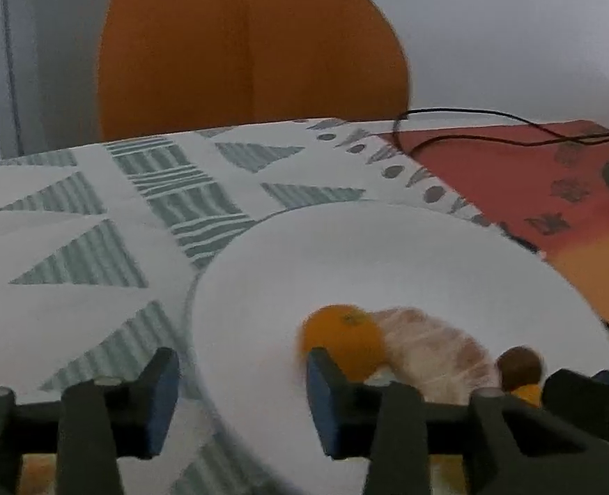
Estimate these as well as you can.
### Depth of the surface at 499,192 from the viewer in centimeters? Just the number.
44.8

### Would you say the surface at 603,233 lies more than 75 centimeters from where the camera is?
no

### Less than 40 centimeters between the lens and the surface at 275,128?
no

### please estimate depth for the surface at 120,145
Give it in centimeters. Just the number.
41.7

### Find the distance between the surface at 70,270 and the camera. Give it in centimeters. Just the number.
27.2

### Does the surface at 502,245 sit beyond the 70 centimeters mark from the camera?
no

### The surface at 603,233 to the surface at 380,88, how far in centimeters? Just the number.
43.9

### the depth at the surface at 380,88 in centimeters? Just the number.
75.3

